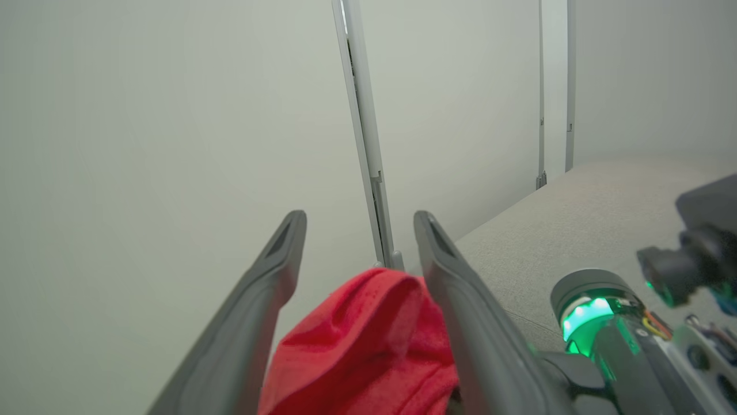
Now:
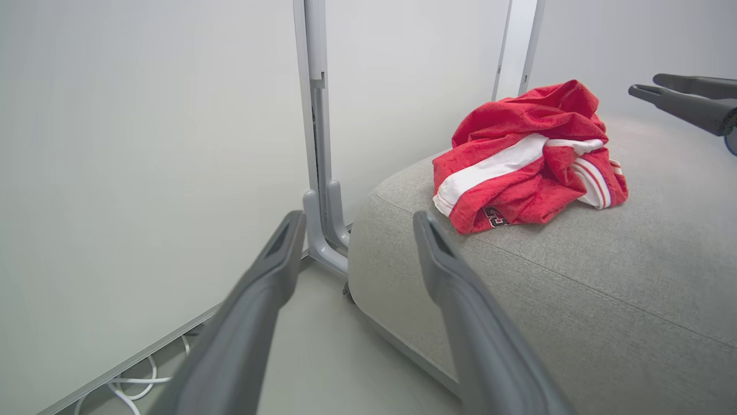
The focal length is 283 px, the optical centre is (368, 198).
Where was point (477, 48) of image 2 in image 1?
[515, 113]
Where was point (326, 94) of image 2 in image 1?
[383, 186]
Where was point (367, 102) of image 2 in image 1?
[418, 183]
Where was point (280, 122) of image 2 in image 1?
[352, 213]
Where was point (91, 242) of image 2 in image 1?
hidden
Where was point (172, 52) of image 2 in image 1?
[283, 183]
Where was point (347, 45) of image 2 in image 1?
[397, 146]
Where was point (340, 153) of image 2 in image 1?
[399, 227]
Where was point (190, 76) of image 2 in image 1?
[293, 196]
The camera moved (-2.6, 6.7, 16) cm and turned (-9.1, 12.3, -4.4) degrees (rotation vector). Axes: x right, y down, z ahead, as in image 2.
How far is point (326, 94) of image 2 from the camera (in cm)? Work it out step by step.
In image 1: (383, 186)
Lens distortion: small
Corrected for the turn = (383, 186) rotated by (9.1, -12.3, 4.4) degrees = (324, 139)
Parallax in y = 139 - 94 = 45 px
Pixels from centre = 139 - 198 = -59 px
Depth = (focal length * move down - pixels from centre * move ahead) / parallax = (283 * 6.7 - (-59) * 16) / 45 = (1896.1 - (-944)) / 45 = 2840.1 / 45 = 63.1 cm
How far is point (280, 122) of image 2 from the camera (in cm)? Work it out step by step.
In image 1: (352, 213)
Lens distortion: small
Corrected for the turn = (352, 213) rotated by (9.1, -12.3, 4.4) degrees = (290, 164)
Parallax in y = 164 - 122 = 42 px
Pixels from centre = 164 - 198 = -34 px
Depth = (focal length * move down - pixels from centre * move ahead) / parallax = (283 * 6.7 - (-34) * 16) / 42 = (1896.1 - (-544)) / 42 = 2440.1 / 42 = 58.1 cm
